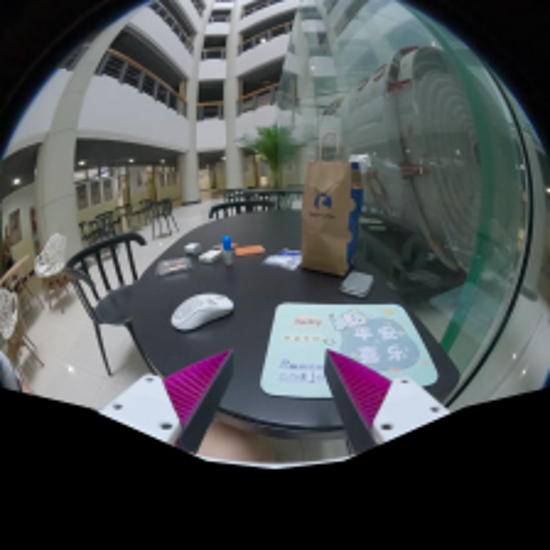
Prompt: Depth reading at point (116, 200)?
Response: 464.4 centimeters

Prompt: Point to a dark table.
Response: (148, 332)

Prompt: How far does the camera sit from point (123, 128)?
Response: 319.1 centimeters

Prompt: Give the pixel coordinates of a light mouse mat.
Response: (344, 340)

